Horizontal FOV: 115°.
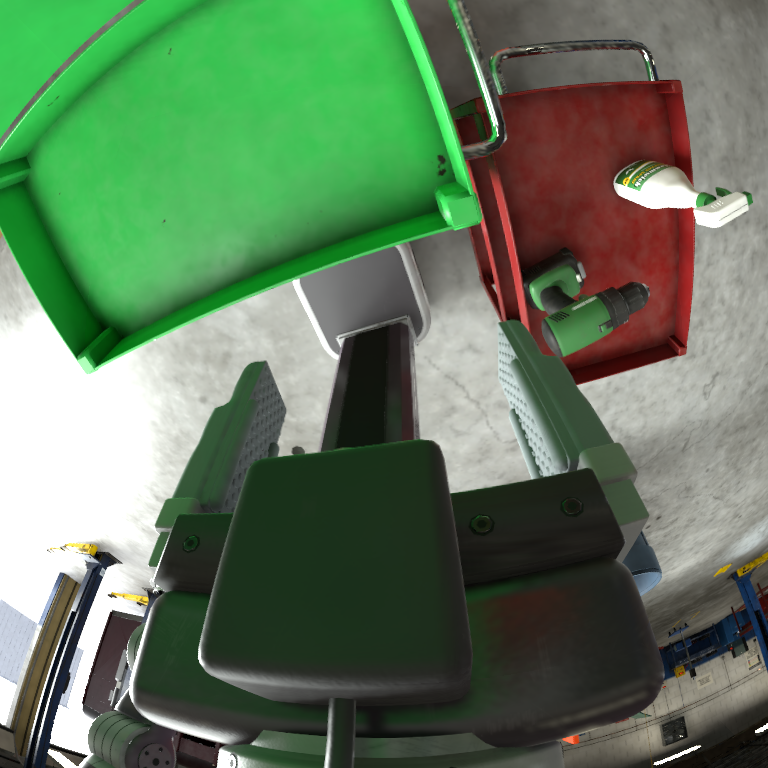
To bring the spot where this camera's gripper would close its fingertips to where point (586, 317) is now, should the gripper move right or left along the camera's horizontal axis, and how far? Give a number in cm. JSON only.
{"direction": "right", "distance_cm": 29.5}

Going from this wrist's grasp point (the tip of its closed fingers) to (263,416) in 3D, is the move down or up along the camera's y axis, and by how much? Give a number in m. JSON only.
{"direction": "down", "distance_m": 0.019}

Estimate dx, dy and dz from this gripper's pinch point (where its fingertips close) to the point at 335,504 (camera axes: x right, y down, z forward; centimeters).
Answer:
(-0.7, 2.2, -11.0)

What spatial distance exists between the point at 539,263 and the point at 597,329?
21.3cm

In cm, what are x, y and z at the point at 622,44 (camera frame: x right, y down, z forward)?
(39.3, -56.0, 36.1)

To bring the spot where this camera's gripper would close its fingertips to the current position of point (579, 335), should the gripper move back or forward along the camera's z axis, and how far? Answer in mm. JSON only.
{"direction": "forward", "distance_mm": 350}

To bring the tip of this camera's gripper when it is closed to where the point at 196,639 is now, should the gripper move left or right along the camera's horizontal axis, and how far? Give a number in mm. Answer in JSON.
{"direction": "left", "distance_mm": 34}

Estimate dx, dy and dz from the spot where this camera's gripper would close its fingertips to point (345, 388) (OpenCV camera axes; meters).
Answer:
(-0.107, 0.019, 0.900)

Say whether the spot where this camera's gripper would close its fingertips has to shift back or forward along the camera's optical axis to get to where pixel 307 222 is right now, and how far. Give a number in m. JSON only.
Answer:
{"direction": "forward", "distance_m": 0.340}

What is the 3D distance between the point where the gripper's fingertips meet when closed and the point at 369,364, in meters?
0.96

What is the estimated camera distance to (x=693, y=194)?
38.2 centimetres

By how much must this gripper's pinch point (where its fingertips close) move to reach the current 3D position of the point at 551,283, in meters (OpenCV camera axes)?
(0.297, -0.172, 0.460)

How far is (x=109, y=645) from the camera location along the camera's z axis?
398.1 centimetres

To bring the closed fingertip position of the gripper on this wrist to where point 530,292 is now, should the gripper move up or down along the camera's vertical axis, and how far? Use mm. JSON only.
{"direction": "up", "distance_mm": 160}

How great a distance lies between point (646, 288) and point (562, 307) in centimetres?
14.4

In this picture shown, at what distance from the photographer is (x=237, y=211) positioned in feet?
1.59

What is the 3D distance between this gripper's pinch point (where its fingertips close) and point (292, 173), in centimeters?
42.6

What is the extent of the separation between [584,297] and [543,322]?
97 mm

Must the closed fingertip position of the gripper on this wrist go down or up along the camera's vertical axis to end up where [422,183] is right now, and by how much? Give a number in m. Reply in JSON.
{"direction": "up", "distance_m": 0.262}

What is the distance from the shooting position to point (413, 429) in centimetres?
87.3
